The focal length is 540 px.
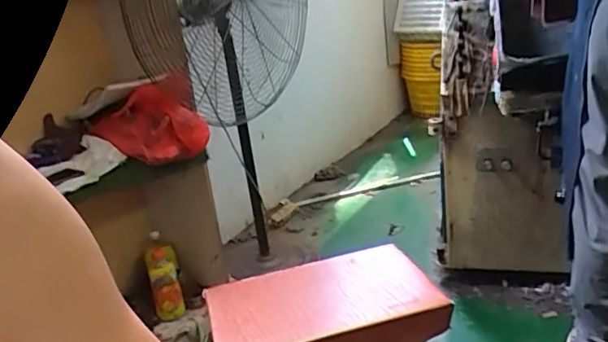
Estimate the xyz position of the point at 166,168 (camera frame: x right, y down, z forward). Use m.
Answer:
(-0.361, -0.005, 1.416)

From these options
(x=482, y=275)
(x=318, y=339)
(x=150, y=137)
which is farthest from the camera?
(x=482, y=275)

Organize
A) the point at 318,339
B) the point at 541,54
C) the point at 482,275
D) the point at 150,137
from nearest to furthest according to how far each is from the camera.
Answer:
the point at 318,339
the point at 541,54
the point at 150,137
the point at 482,275

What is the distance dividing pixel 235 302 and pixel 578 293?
0.811 m

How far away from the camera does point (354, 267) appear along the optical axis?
3.140ft

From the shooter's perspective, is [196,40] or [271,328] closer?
[271,328]

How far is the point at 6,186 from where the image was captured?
225mm

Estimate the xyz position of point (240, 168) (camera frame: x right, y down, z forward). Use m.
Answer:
(-0.227, -0.007, 1.928)

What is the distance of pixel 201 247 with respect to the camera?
1602mm

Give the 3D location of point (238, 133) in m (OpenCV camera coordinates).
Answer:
(-0.227, -0.131, 1.881)

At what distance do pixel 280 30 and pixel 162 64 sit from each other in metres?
0.501

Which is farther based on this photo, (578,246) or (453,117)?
(453,117)

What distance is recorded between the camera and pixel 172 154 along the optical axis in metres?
1.442

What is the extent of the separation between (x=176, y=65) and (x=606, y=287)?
121.1 centimetres

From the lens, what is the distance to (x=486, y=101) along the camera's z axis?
5.183ft

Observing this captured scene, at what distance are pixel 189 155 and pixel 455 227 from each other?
89.2 cm

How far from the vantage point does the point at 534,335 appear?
1535 mm

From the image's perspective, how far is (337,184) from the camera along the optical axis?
9.509ft

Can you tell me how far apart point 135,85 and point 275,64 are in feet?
1.820

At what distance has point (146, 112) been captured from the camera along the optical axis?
1.462 m

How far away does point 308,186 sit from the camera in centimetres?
299.1

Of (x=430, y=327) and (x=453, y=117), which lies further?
(x=453, y=117)

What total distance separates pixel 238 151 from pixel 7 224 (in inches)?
67.07
